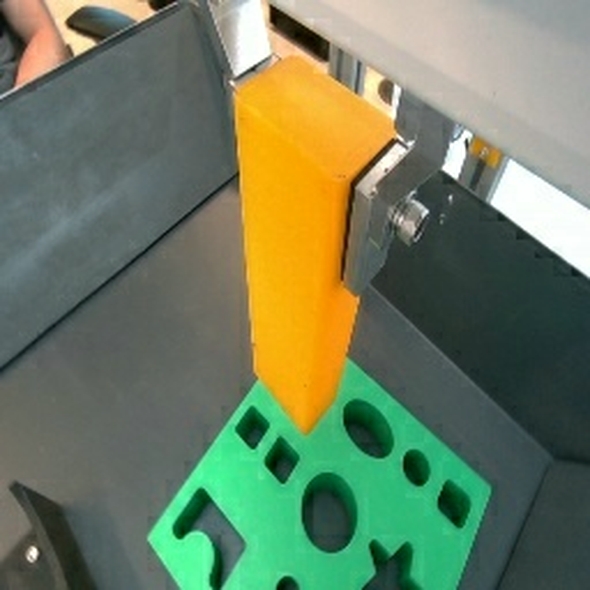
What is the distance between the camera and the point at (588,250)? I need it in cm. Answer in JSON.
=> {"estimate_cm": 52.8}
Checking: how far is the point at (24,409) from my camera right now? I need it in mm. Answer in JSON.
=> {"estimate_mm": 436}
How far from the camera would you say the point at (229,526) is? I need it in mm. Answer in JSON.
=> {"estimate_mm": 375}
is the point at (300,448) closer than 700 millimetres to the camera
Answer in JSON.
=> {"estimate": true}
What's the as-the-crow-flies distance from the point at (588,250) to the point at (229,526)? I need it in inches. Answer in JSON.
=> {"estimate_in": 22.8}
